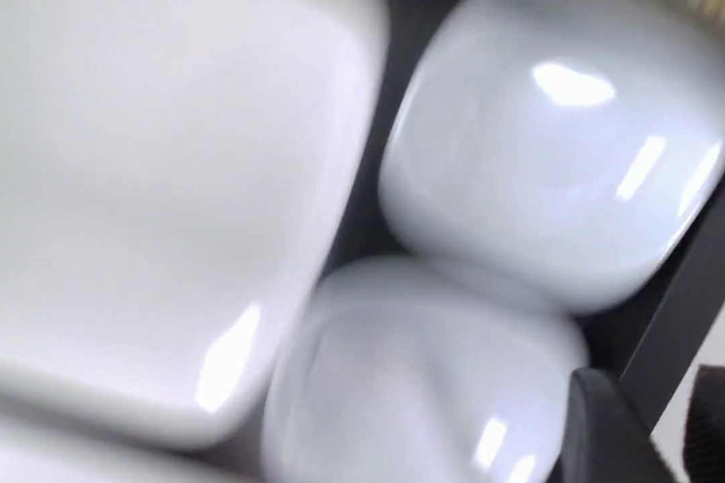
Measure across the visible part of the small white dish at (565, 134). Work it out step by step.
True span ≈ 13.2 cm
Opposite edges: (412, 79), (709, 195)
Span in pixels = √((709 - 412)² + (195 - 79)²) = 319 px
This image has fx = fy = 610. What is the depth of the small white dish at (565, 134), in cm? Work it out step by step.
Depth = focal length × true span / span in pixels = 610 × 13.2 / 319 = 25.2 cm
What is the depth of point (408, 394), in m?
0.26
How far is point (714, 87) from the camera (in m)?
0.26
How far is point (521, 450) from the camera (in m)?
0.26
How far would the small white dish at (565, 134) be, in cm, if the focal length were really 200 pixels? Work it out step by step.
Depth = focal length × true span / span in pixels = 200 × 13.2 / 319 = 8.3 cm
